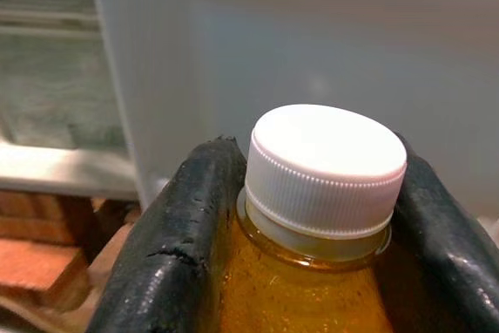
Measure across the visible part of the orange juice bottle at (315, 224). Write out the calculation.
Physical size ≈ 3.1 cm
Edges: (236, 219), (390, 230)
Apparent size = sqrt((390 - 236)^2 + (230 - 219)^2) = 154 px
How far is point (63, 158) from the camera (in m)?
0.624
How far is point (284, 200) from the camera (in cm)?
6.1
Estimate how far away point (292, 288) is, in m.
0.066
